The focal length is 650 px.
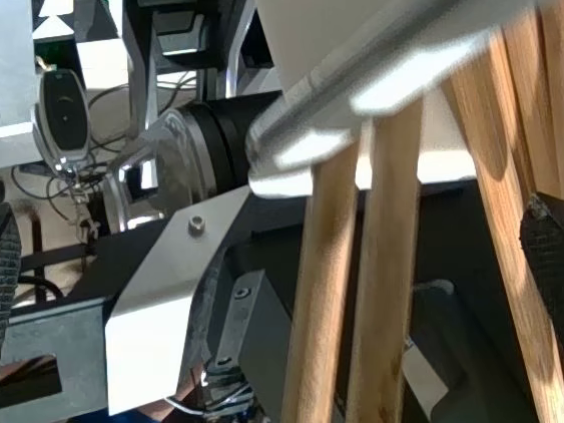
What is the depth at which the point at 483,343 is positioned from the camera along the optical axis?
381mm

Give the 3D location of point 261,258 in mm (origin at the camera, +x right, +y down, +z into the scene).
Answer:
(-14, 27, 378)

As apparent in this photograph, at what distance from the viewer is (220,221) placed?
0.388 meters

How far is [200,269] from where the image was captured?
36.6 cm

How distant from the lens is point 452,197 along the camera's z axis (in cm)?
43.2

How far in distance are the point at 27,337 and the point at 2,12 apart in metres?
0.303

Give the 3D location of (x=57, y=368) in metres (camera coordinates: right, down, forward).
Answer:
(-0.136, 0.094, 0.378)

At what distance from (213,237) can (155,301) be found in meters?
0.053

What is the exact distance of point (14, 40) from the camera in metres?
0.551

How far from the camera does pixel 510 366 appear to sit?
14.44 inches

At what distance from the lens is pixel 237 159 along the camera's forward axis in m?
0.446

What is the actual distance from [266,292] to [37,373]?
15.3cm

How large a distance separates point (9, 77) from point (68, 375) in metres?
0.337

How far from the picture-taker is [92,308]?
34.0cm

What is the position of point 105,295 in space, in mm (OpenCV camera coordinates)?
(-96, 45, 342)

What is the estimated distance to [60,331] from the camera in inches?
13.50

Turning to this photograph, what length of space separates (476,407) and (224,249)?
0.580 ft
